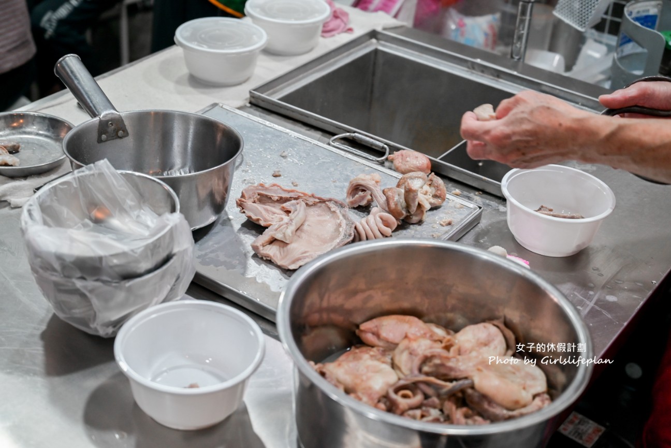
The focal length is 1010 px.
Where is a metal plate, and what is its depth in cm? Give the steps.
Position in the image: (303, 175)
Endpoints: (194, 233), (480, 205)
Size in the image = sqrt((480 - 194)**2 + (233 - 205)**2) = 287 px
Physical size ~ 35.7 cm
Depth = focal length * physical size / size in the image = 1010 * 35.7 / 287 = 125.6 cm
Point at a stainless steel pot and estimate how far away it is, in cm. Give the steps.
Position in the image: (155, 144)
Endpoints: (54, 70), (230, 186)
Size in the image = sqrt((230 - 54)**2 + (186 - 70)**2) = 211 px
Physical size ~ 25.0 cm
Depth = focal length * physical size / size in the image = 1010 * 25.0 / 211 = 119.7 cm
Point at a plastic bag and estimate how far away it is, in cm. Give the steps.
Position in the image: (106, 246)
Endpoints: (22, 215), (192, 276)
Size in the image = sqrt((192 - 22)**2 + (276 - 215)**2) = 181 px
Physical size ~ 17.7 cm
Depth = focal length * physical size / size in the image = 1010 * 17.7 / 181 = 98.8 cm
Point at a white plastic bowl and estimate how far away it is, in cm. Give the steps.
Position in the image: (189, 361)
Endpoints: (120, 369), (263, 352)
Size in the image = sqrt((263 - 120)**2 + (369 - 352)**2) = 144 px
Physical size ~ 13.8 cm
Depth = focal length * physical size / size in the image = 1010 * 13.8 / 144 = 96.8 cm
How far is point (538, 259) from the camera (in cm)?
120.3
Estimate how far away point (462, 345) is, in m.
0.988
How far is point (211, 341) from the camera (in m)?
0.987
